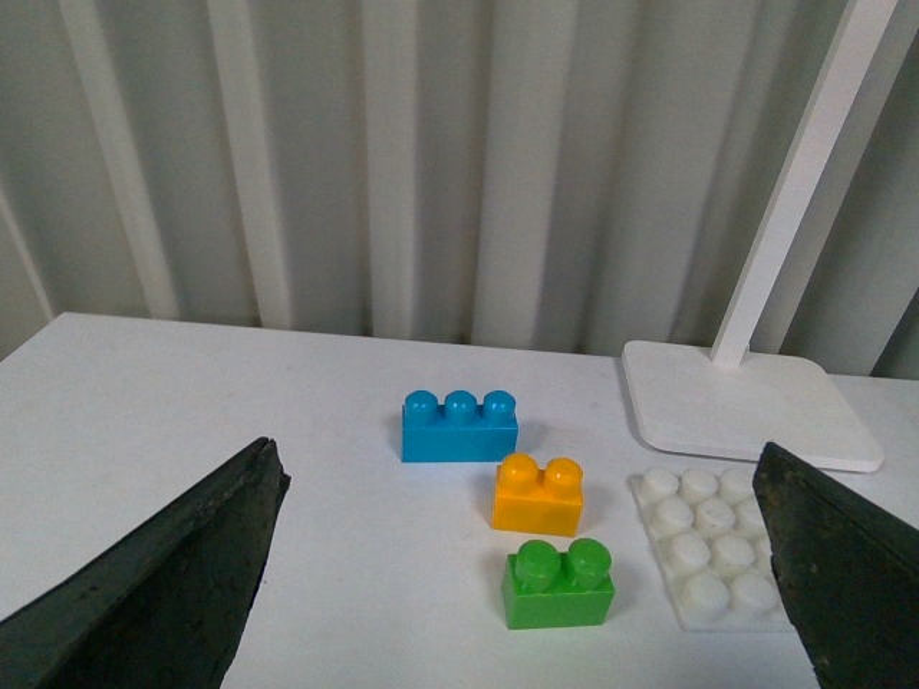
yellow block (x, y): (539, 494)
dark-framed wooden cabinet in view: No.
